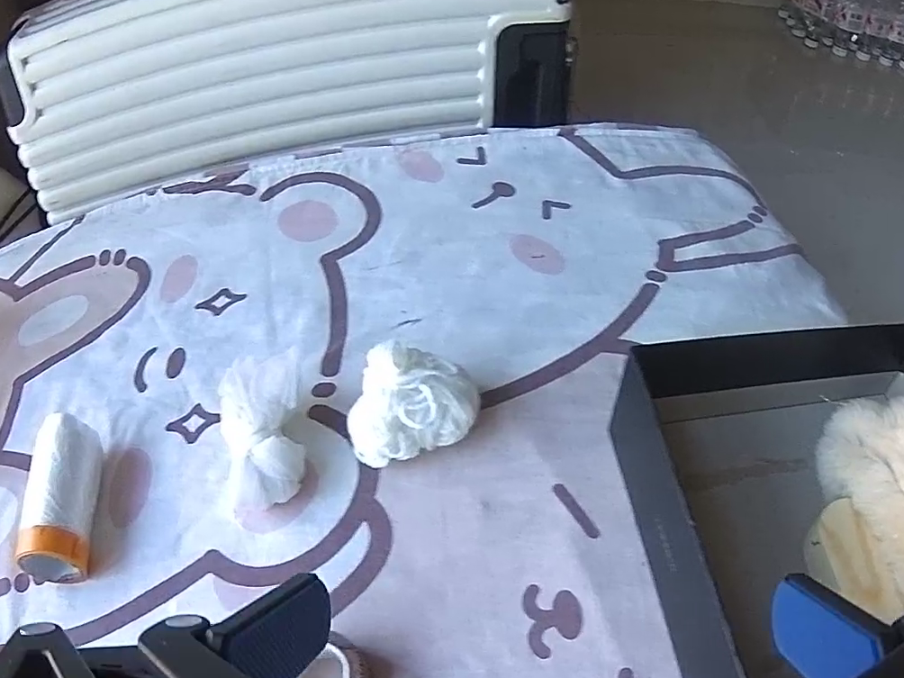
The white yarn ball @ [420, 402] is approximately 2.3 inches in width.
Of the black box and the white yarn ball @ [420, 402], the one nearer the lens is the white yarn ball.
